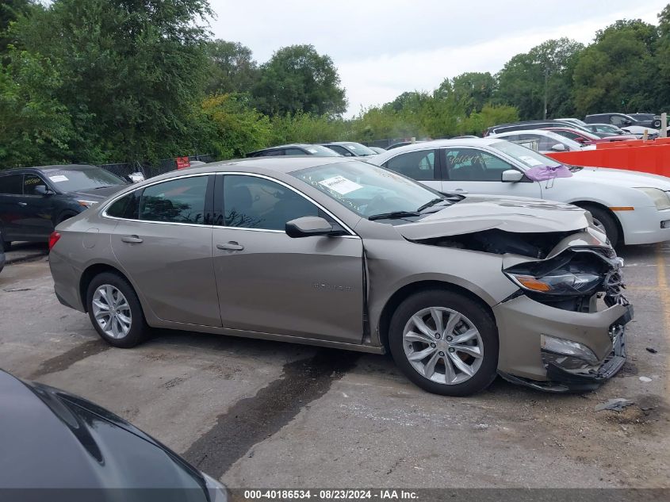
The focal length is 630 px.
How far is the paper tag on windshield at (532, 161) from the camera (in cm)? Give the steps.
Endpoints: (519, 157), (542, 163)
True size ≈ 32.1 cm
Size in the image = √((542 - 519)² + (163 - 157)²) = 24 px
Distance from the camera = focal length · true size / size in the image = 630 · 32.1 / 24 = 842.6 cm
